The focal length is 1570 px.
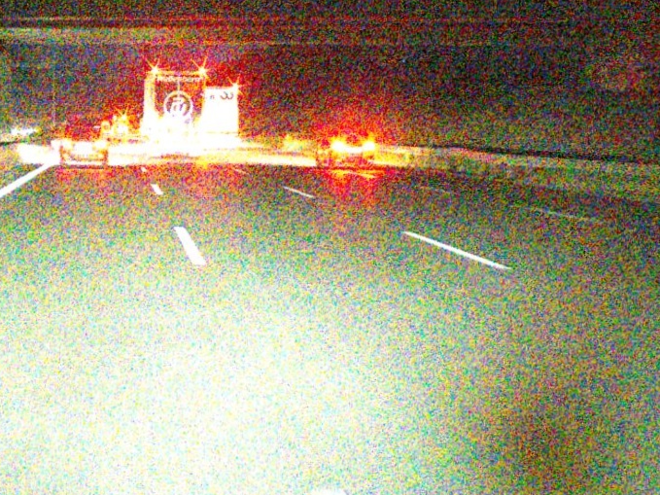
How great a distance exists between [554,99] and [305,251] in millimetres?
52886

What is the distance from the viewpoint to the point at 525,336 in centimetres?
1228

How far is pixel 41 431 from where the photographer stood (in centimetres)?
805

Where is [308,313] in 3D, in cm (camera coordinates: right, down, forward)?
(-19, 54, 1360)

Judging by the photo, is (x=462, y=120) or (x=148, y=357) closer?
(x=148, y=357)

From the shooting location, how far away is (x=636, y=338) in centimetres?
1232

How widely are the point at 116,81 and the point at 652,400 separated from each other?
6379 cm

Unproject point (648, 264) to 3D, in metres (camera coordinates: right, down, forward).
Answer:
(3.68, 0.16, 18.93)

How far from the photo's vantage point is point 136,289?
15.2 metres

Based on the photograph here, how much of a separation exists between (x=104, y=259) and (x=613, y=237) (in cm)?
818

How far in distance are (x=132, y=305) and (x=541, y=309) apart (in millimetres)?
3566

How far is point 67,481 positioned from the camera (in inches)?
276

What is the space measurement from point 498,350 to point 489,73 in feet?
228

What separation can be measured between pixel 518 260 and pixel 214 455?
12.2 m

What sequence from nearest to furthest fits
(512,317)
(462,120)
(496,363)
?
(496,363), (512,317), (462,120)

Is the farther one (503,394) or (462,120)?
(462,120)

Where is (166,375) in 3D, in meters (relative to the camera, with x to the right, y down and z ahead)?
(-1.04, 0.78, 10.03)

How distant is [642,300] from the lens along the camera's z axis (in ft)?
49.0

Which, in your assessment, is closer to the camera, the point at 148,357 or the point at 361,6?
the point at 148,357

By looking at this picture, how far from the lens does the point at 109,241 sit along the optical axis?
21243 millimetres

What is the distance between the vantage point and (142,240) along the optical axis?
21347 millimetres

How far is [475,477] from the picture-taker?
7.31 m

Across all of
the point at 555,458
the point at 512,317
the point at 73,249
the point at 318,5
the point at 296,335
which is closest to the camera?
the point at 555,458
